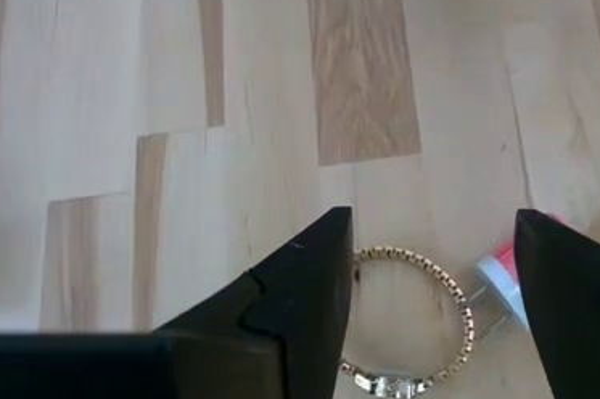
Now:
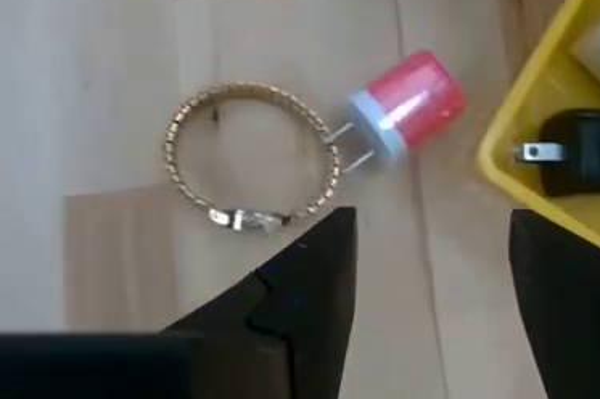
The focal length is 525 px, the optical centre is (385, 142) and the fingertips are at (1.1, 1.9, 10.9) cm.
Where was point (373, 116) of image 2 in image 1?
[501, 282]
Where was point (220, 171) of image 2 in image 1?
[363, 331]
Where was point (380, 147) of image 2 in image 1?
[511, 312]
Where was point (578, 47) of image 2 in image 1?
out of view
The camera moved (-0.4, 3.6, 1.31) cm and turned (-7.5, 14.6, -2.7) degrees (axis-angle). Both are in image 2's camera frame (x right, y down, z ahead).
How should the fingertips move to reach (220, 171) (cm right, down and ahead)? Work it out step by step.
Match in image 1: (363, 331)
Lens distortion: small
With the camera's turn undone = (363, 331) rotated by (7.5, -14.6, 2.7) degrees = (220, 258)
Disparity in y = 258 - 171 = 87 px
Pixels from centre = 258 - 142 = 116 px
Depth = (focal length × move down - pixels from centre × move ahead) / disparity = (525 × 3.6 - 116 × 1.31) / 87 = (1890 - 151.96) / 87 = 1738.04 / 87 = 20.0 cm
Right of the camera = (x - centre x) × depth / focal length = (220 - 385) × 20.0 / 525 = -6.3 cm
Down from the camera = (y - centre y) × depth / focal length = (171 - 142) × 20.0 / 525 = 1.1 cm
Offset = (right, down, depth) - fingertips = (-6.3, 1.1, 20.0) - (1.1, 1.9, 10.9) = (-7.4, -0.8, 9.1) cm
If I closed now, would that point be between the fingertips? no
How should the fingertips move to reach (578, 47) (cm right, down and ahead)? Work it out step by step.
Match in image 1: out of view, so can't triangulate
Depth ≈ 21.5 cm
Right of the camera = (x - centre x) × depth / focal length = (578 - 385) × 21.5 / 525 = 7.9 cm
Down from the camera = (y - centre y) × depth / focal length = (47 - 142) × 21.5 / 525 = -3.9 cm
Offset = (right, down, depth) - fingertips = (7.9, -3.9, 21.5) - (1.1, 1.9, 10.9) = (6.8, -5.8, 10.6) cm
If I closed now, would that point be between the fingertips? no
